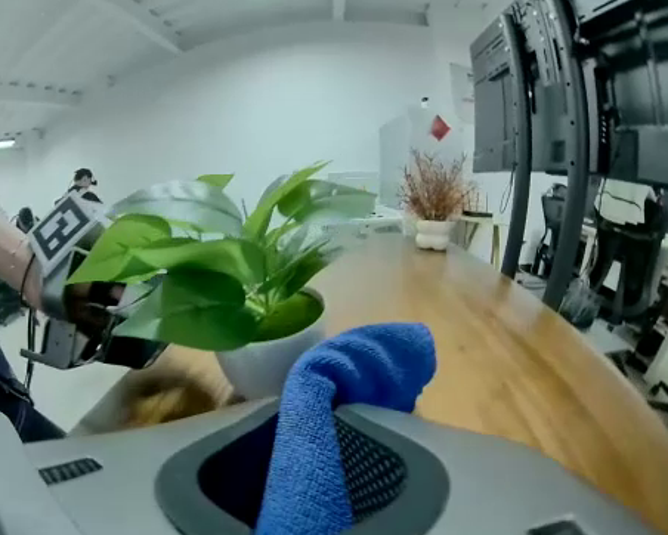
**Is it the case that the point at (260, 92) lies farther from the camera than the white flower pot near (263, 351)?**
Yes.

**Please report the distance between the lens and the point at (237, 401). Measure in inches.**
Approximately 6.7 in.

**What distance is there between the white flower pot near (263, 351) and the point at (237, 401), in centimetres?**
They're about 8.5 cm apart.

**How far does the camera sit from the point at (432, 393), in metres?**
The camera is 0.177 m from the point at (432, 393).

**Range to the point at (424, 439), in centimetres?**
That's 6.0 cm.

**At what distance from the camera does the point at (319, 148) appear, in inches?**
The point at (319, 148) sits about 77.8 in away.

